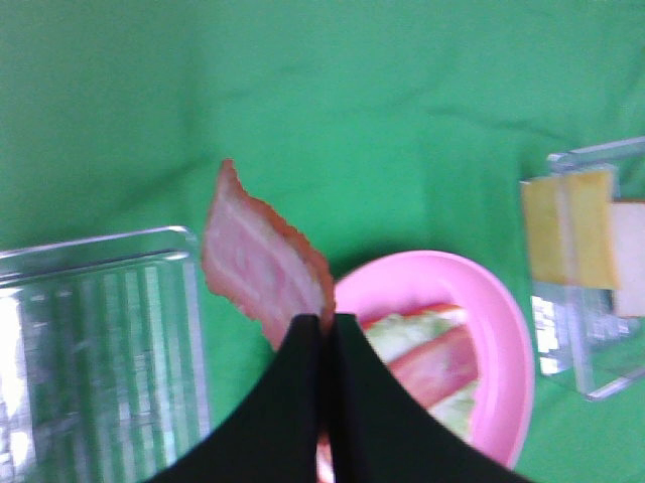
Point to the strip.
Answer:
[257,257]

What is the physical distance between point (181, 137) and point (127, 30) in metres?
0.068

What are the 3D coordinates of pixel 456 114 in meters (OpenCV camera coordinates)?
(0.107, -0.083, 0.394)

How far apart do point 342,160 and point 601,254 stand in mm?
196

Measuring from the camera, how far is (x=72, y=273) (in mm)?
276

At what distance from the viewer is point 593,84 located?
46.3cm

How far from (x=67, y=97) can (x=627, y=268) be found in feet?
1.513

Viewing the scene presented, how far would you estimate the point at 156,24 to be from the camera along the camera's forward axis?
0.301m

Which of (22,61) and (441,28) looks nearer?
(22,61)

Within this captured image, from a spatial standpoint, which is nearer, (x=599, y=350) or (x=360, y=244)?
(x=360, y=244)

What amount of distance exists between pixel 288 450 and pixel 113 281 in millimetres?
247

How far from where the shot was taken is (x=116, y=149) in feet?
0.948

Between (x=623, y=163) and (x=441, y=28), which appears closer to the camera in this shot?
(x=441, y=28)

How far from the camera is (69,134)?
0.279 m

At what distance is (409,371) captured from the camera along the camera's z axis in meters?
0.335

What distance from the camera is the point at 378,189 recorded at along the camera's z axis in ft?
1.190

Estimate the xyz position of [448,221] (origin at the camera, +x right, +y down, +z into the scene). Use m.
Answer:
(0.101, 0.002, 0.390)

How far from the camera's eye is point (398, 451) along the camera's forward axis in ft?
0.215
